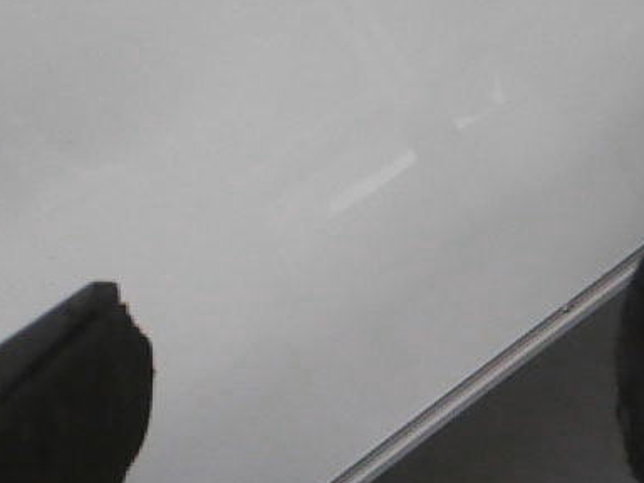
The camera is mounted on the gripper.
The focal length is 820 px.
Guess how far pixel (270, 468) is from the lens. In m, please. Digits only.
0.434
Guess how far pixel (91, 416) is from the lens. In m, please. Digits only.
0.103
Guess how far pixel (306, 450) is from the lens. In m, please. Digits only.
0.438
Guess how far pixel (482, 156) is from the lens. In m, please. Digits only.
0.388
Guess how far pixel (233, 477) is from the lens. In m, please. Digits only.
0.427
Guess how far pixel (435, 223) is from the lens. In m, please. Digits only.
0.397
